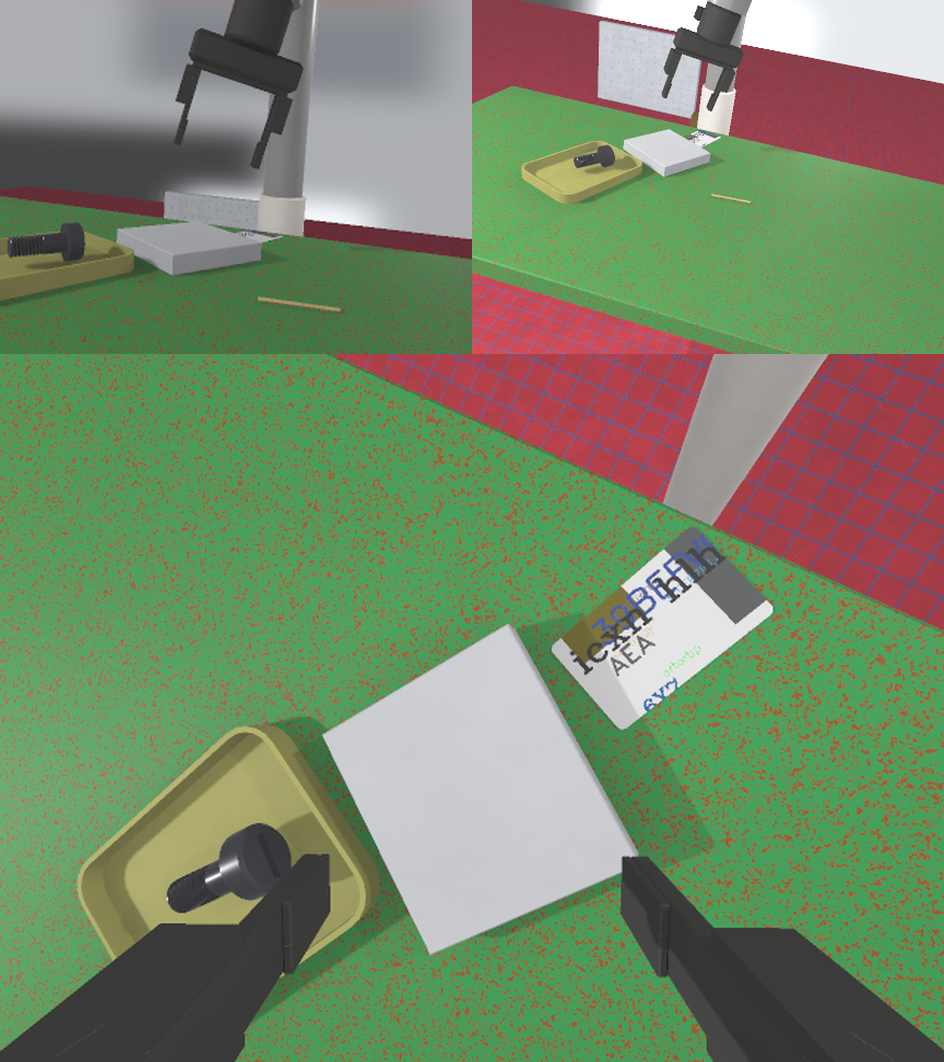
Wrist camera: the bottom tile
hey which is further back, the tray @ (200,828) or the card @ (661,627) tray
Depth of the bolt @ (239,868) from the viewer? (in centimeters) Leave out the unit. 24.0
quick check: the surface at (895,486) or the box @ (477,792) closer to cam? box @ (477,792)
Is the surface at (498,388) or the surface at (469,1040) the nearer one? surface at (469,1040)
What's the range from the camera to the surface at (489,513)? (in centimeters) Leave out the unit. 24.5
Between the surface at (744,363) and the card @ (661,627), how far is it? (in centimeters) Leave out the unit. 33.5
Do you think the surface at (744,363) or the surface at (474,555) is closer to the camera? surface at (474,555)
